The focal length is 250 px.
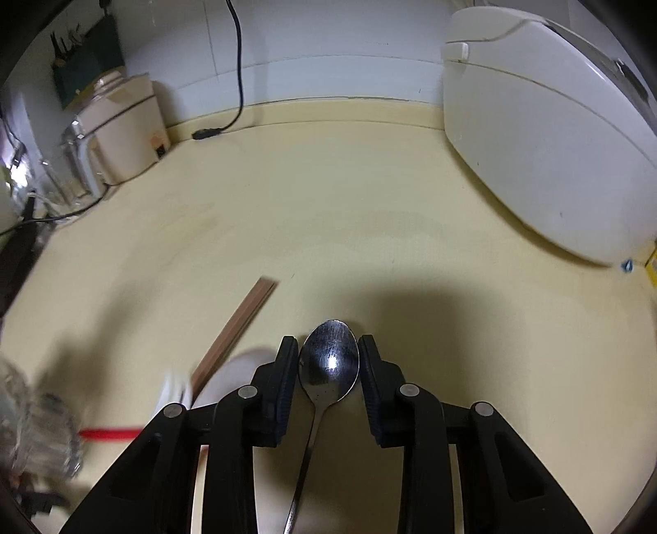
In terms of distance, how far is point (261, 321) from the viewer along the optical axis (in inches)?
5.79

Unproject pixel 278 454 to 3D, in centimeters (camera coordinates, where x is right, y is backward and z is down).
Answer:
(-2.2, -9.9, 8.4)

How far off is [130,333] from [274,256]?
0.13 metres

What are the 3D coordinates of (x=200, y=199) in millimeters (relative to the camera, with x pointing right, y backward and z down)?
(-139, -248, -91)

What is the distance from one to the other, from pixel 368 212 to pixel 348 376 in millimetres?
142

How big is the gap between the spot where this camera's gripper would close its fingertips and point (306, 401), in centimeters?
2.9

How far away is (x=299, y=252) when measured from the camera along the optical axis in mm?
180

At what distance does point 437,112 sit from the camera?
335 mm

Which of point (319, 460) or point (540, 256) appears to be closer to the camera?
point (319, 460)

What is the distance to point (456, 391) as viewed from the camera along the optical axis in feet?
0.36

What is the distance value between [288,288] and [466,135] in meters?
0.24

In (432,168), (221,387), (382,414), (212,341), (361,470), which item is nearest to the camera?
(382,414)

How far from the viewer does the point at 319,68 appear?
314mm

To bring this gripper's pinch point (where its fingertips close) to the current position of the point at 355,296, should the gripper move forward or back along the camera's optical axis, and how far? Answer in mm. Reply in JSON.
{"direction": "forward", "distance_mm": 24}

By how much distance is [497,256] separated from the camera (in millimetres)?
164

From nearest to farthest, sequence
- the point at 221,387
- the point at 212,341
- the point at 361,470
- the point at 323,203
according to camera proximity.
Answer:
the point at 361,470 → the point at 221,387 → the point at 212,341 → the point at 323,203

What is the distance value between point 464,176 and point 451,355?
22.0 centimetres

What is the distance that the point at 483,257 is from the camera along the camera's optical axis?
0.537 ft

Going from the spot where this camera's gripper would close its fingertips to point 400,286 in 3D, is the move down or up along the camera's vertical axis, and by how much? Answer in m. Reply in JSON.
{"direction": "up", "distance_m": 0.033}

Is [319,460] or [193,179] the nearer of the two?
[319,460]

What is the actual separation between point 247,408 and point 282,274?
10.9 centimetres

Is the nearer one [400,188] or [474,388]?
[474,388]

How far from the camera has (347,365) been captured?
4.22 inches

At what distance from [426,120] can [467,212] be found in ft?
0.88

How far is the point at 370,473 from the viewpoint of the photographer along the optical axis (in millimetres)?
90

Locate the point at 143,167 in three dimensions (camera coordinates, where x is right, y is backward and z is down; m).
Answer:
(-0.337, -0.346, -0.209)

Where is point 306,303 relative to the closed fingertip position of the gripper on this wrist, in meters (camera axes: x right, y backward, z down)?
(-0.012, -0.024, -0.022)
